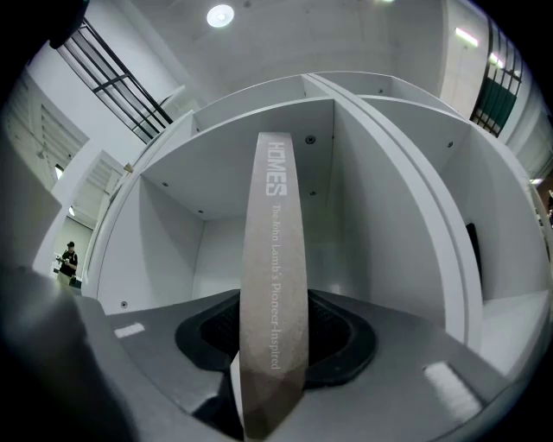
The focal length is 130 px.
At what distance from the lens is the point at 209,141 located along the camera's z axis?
0.175m

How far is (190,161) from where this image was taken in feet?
0.667

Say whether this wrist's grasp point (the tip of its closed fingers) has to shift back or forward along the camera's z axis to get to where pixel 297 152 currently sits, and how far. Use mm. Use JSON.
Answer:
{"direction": "forward", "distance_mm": 92}

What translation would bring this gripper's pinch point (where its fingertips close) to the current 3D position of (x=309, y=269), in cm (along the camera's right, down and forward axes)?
(7.9, 5.1, 16.1)

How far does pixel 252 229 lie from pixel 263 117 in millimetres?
159

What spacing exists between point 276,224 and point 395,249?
0.087 m

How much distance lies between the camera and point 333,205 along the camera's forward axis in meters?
0.266

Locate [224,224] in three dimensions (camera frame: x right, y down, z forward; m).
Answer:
(-0.159, 0.007, 0.381)

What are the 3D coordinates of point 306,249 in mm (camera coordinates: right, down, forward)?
(67, 64, 288)

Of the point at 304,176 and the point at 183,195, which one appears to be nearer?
the point at 304,176

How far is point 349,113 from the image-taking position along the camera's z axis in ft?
0.330

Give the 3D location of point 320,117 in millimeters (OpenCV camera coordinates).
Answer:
(60, -143, 147)

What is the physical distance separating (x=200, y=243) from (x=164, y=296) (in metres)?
0.187

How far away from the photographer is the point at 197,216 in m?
0.379

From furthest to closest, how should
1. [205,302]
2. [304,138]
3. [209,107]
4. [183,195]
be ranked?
[209,107] → [183,195] → [304,138] → [205,302]

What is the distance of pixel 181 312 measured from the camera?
0.046 meters

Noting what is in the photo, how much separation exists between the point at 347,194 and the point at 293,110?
13.7cm

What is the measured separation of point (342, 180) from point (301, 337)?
0.629 feet

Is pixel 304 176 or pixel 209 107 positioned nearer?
pixel 304 176

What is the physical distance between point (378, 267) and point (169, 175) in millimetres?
374

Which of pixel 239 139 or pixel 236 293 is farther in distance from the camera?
pixel 239 139

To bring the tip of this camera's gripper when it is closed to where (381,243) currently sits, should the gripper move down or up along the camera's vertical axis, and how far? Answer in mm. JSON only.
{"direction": "up", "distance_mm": 35}

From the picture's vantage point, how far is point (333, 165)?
20.6cm

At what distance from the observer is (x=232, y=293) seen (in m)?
0.082

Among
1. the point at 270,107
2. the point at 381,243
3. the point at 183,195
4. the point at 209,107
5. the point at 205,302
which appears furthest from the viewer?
the point at 209,107

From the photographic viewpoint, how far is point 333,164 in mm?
203

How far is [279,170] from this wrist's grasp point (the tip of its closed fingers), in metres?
0.099
